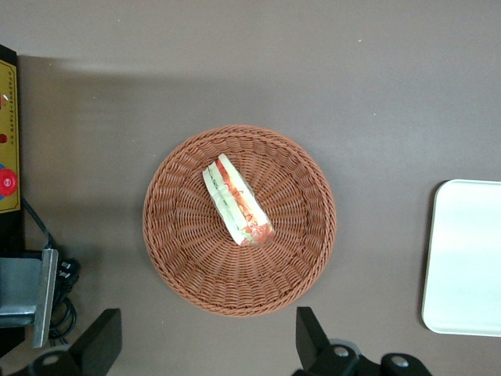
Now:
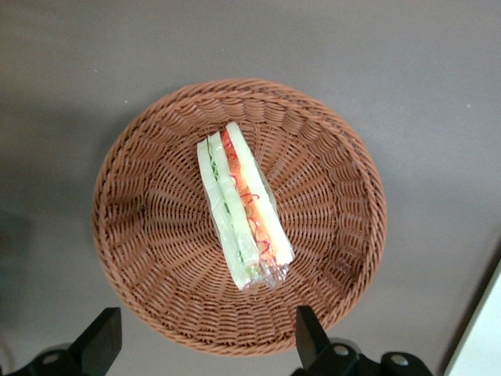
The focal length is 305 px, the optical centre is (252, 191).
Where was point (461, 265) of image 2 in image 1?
[406, 223]
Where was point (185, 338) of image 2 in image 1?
[215, 307]
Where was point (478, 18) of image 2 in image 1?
[362, 62]
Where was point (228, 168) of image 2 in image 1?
[223, 180]
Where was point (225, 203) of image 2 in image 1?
[224, 200]
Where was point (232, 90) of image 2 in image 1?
[217, 134]
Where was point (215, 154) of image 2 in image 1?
[214, 174]
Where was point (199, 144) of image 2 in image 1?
[203, 172]
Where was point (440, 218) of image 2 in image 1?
[380, 192]
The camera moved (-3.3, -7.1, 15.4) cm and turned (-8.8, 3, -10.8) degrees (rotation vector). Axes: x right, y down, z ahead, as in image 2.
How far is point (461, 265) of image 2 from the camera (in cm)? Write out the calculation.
Same point in image 1: (406, 223)
Lens distortion: small
Without the rotation = (406, 223) rotated by (8.8, -3, 10.8) degrees = (381, 202)
Disparity in x = 381 - 461 = -80 px
Pixels from centre = 381 - 252 = 129 px
Depth = (focal length × move right - pixels from centre × move ahead) / disparity = (305 × (-3.3) - 129 × 15.4) / (-80) = (-1006.5 - 1986.6) / (-80) = -2993.1 / (-80) = 37.4 cm
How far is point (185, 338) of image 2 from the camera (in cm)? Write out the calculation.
Same point in image 1: (215, 307)
Lens distortion: small
Without the rotation = (215, 307) rotated by (8.8, -3, 10.8) degrees = (185, 247)
Disparity in y = 247 - 338 = -91 px
Pixels from centre = 247 - 191 = 56 px
Depth = (focal length × move down - pixels from centre × move ahead) / disparity = (305 × (-7.1) - 56 × 15.4) / (-91) = (-2165.5 - 862.4) / (-91) = -3027.9 / (-91) = 33.3 cm
